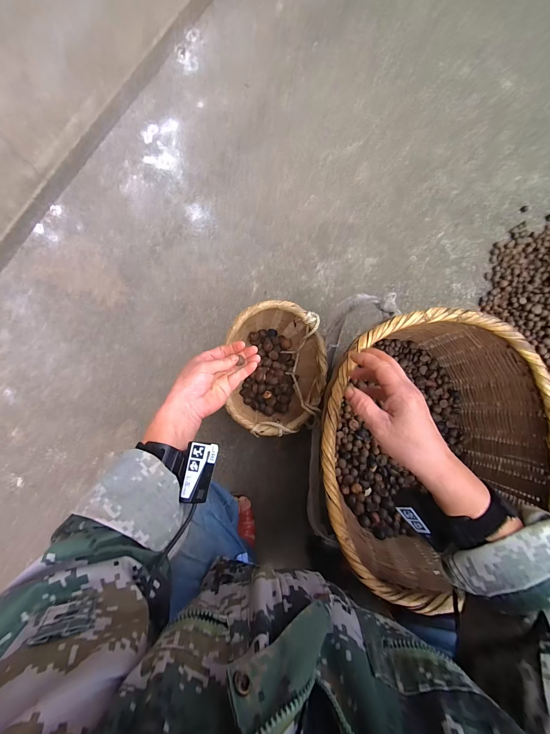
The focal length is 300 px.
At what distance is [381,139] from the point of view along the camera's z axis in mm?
792

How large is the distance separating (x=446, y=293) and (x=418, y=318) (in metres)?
0.429

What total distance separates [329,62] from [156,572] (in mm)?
1171

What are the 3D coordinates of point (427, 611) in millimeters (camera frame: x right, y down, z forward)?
(206, 329, 407)

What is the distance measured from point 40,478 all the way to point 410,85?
139.7cm

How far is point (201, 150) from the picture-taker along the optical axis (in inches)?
30.87

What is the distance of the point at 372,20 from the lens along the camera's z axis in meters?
0.815

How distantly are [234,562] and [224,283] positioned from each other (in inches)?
23.56

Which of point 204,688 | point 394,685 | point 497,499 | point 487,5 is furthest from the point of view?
point 487,5

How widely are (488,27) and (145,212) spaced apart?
105.6 centimetres

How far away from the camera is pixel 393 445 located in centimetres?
30.5

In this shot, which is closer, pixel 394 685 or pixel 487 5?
pixel 394 685

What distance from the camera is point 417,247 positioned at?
30.71 inches

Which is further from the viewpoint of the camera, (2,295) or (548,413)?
(2,295)

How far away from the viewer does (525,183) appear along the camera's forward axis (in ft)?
2.607

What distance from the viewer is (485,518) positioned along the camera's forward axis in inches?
11.07

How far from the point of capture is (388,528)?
1.876 feet

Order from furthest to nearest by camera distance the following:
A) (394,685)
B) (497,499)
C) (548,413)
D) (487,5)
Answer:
(487,5) > (548,413) > (497,499) > (394,685)

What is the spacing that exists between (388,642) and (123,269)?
0.855 m

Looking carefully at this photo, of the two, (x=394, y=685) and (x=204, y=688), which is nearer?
(x=204, y=688)

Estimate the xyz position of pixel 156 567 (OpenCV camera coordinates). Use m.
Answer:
(-0.123, 0.209, 0.314)

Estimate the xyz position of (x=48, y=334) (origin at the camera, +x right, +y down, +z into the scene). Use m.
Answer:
(-0.571, -0.083, 0.762)

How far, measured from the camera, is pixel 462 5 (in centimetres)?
83.1
